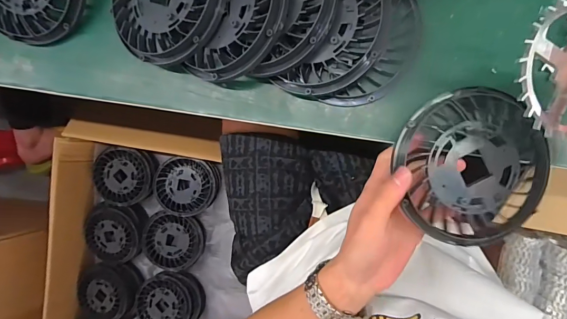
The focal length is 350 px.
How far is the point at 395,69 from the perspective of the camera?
330mm

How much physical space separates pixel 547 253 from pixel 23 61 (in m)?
0.985

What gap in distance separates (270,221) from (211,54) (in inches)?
9.62

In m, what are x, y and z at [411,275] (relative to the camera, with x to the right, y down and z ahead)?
(0.150, 0.136, 0.399)

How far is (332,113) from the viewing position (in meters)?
0.346

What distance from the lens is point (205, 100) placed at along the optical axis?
14.55 inches

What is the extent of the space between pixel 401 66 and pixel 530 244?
2.115 feet

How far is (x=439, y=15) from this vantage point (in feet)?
1.065

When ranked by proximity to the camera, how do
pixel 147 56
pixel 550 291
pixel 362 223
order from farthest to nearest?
pixel 550 291
pixel 147 56
pixel 362 223

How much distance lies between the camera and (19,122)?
1125 millimetres

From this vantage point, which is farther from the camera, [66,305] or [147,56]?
[66,305]

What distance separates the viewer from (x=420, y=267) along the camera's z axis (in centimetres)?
38.9

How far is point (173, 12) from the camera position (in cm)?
33.9

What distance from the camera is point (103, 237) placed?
2.840 ft

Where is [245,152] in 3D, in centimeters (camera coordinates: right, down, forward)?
(-5.3, -0.9, 50.3)

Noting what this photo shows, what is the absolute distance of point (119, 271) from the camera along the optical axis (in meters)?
0.867

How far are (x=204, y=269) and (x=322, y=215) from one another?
504mm

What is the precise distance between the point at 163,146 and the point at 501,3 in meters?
0.875

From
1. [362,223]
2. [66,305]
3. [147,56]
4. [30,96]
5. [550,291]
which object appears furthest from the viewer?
[30,96]

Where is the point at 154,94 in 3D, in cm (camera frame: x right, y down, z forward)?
(-13.6, -6.9, 38.1)

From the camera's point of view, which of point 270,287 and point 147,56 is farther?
point 270,287

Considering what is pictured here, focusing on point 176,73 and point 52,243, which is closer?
point 176,73

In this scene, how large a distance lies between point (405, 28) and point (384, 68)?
1.61 inches
